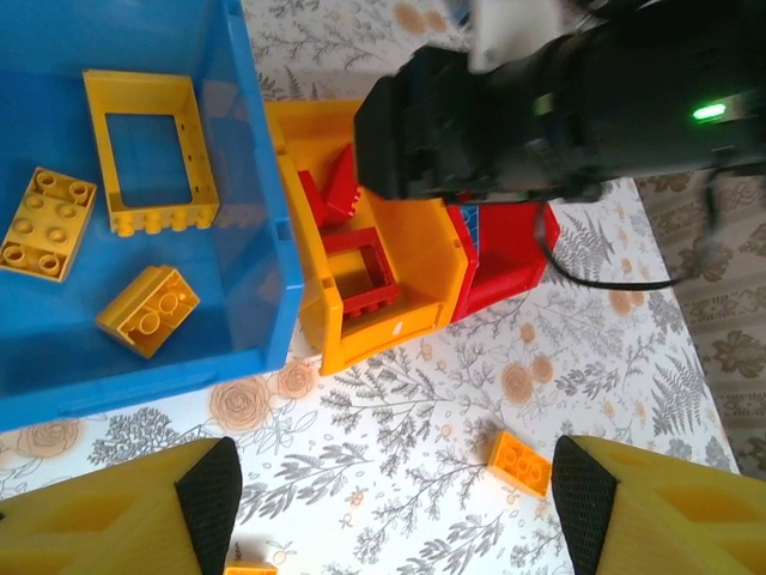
In this wrist-camera image, is the blue bin at (x=256, y=227) closer to the camera than the orange brick at (x=518, y=464) or farther from it?
Answer:
Closer
Hey, are your fingertips off to the left of the blue bin at (x=256, y=227)?
Answer:
No
Taking the orange brick at (x=518, y=464) as the fixed target, in which direction, right or left, must the blue bin at (x=256, y=227) travel within the frame?
Answer:
Right
In the image, should the orange brick at (x=518, y=464) move up or down to reach the blue bin at (x=256, y=227)?
Answer:
Up
